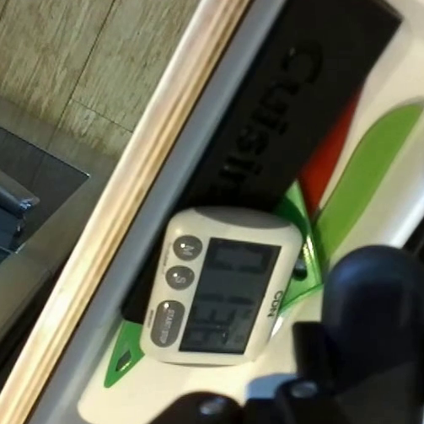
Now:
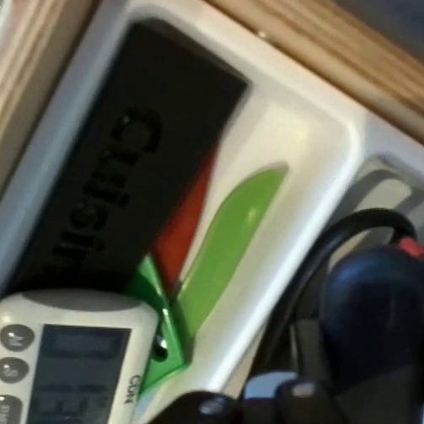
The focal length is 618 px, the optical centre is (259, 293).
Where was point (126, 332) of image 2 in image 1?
[276, 249]
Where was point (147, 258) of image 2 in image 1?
[294, 184]
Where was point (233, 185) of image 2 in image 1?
[373, 119]
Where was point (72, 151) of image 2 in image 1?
[245, 81]
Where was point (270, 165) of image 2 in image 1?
[409, 100]
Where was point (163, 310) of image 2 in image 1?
[307, 232]
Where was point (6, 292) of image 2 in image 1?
[180, 207]
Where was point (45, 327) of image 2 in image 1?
[211, 240]
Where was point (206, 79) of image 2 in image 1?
[363, 14]
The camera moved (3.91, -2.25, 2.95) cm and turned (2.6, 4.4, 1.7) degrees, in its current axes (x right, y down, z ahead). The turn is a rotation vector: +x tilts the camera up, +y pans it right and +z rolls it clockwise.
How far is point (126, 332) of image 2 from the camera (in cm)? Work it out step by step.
Same point in image 1: (276, 249)
Lens distortion: small
Corrected for the turn = (276, 249) rotated by (-2.6, -4.4, -1.7) degrees = (228, 277)
Shift in x = 228 - 126 = 102 px
Pixels from centre = 228 - 259 = -31 px
Depth = (focal length * move right - pixels from centre * move ahead) / shift = (618 * 3.91 - (-31) * 2.95) / 102 = (2416.38 - (-91.45)) / 102 = 2507.83 / 102 = 24.6 cm
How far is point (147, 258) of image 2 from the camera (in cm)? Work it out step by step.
Same point in image 1: (294, 184)
Lens distortion: small
Corrected for the turn = (294, 184) rotated by (-2.6, -4.4, -1.7) degrees = (244, 213)
Shift in x = 244 - 147 = 97 px
Pixels from centre = 244 - 259 = -15 px
Depth = (focal length * move right - pixels from centre * move ahead) / shift = (618 * 3.91 - (-15) * 2.95) / 97 = (2416.38 - (-44.25)) / 97 = 2460.63 / 97 = 25.4 cm
